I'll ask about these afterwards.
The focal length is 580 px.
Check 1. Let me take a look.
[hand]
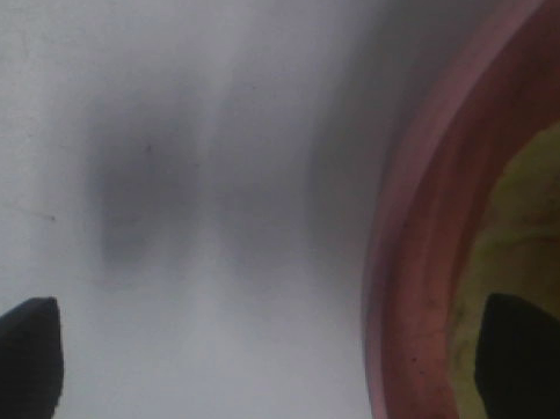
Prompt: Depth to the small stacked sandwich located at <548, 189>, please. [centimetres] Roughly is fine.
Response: 14

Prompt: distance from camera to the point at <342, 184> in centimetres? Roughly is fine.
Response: 15

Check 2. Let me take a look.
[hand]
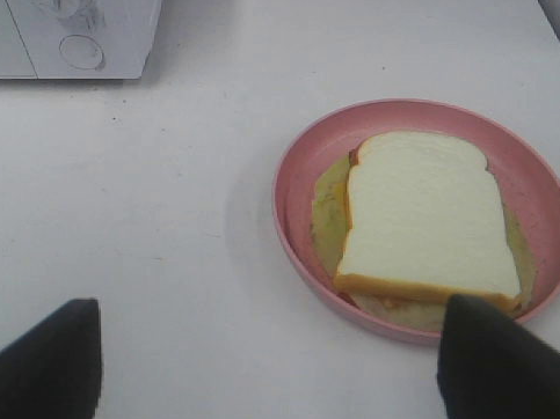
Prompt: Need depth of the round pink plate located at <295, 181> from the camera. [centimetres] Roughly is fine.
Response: 44

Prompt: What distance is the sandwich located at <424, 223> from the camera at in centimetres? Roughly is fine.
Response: 37

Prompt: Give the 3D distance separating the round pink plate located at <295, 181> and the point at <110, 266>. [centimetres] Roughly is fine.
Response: 15

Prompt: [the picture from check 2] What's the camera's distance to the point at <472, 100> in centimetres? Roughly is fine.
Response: 52

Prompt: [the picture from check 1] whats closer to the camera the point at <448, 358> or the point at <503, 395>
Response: point at <503, 395>

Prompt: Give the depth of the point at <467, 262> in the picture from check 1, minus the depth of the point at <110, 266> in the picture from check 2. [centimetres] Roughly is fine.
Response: -27

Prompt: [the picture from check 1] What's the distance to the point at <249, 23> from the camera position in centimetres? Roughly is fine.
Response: 13

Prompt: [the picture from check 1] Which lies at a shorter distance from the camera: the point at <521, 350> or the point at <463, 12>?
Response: point at <521, 350>

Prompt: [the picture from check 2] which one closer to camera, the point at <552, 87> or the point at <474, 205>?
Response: point at <474, 205>

